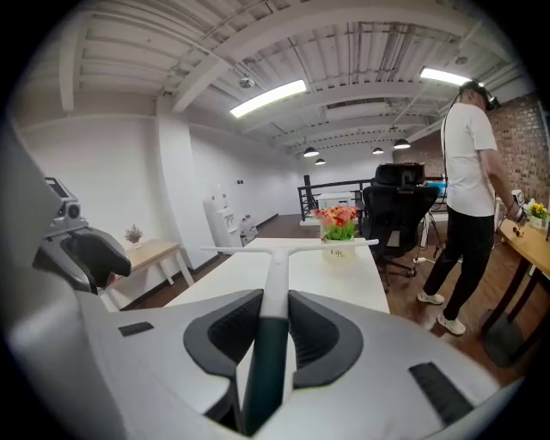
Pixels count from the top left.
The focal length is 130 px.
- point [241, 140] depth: 301.8 cm
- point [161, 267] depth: 145.3 cm
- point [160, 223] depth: 151.3 cm
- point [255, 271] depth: 44.9 cm
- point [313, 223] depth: 302.0 cm
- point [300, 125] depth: 356.2 cm
